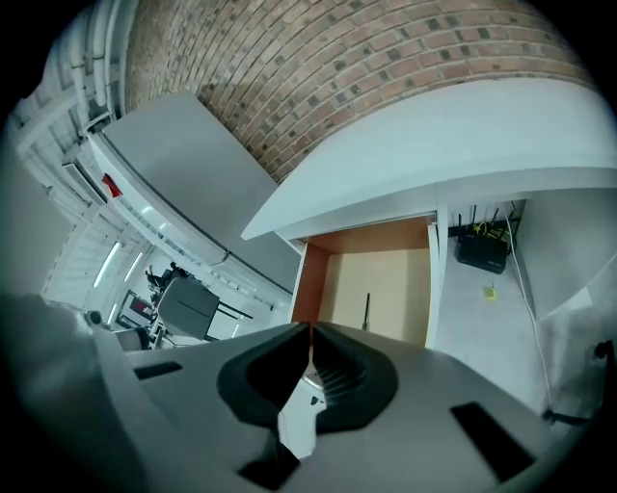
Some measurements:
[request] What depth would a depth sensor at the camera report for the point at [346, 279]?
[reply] ~37.4 centimetres.
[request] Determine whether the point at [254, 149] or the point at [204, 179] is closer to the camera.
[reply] The point at [204, 179].
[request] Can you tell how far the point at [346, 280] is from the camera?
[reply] ~37.3 centimetres.
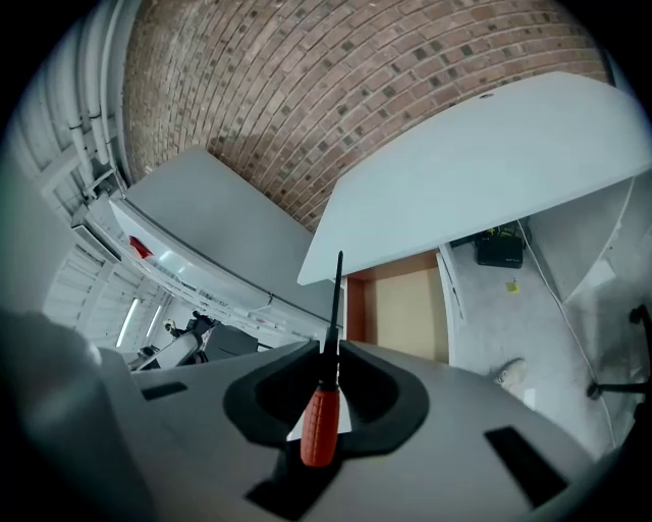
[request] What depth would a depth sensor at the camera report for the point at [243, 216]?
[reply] ~69.8 centimetres.
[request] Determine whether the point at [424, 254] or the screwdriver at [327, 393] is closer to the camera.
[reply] The screwdriver at [327, 393].
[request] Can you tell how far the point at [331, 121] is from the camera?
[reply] ~51.0 centimetres.
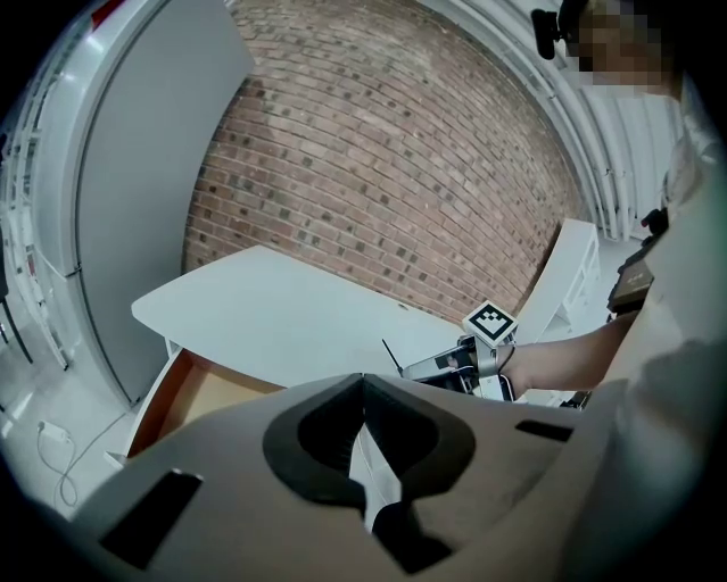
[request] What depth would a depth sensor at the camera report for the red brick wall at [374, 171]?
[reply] ~64.6 centimetres.
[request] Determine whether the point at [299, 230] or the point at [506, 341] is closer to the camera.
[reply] The point at [506, 341].
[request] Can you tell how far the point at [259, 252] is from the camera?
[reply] ~61.8 centimetres.
